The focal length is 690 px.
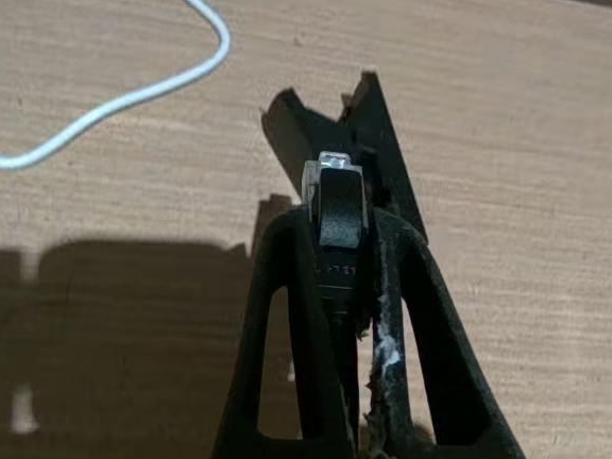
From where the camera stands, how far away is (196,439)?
159 mm

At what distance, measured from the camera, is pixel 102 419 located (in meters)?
0.155

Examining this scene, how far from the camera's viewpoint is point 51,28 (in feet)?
0.648

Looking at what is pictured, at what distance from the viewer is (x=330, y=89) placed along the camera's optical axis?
21.6 centimetres

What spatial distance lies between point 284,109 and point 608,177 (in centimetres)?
12.0

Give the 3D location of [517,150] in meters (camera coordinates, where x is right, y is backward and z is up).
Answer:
(0.068, -0.229, 0.025)

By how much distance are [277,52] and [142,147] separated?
5.6 cm

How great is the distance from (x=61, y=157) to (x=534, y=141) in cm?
15.0

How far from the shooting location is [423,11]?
0.245m

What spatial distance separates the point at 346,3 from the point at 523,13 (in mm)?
70

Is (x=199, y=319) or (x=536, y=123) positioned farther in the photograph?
(x=536, y=123)

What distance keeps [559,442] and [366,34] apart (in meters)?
0.139

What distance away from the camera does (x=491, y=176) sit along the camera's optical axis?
22.2cm

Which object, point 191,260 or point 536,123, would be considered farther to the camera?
point 536,123

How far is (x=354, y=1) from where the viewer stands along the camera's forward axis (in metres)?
0.238

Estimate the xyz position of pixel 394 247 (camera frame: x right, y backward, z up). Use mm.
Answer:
(14, -111, -3)

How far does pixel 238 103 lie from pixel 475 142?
0.253 feet

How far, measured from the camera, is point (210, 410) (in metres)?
0.164

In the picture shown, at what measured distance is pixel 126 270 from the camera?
173 mm

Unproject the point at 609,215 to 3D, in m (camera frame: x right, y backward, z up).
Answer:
(0.099, -0.231, 0.004)

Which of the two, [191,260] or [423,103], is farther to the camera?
[423,103]
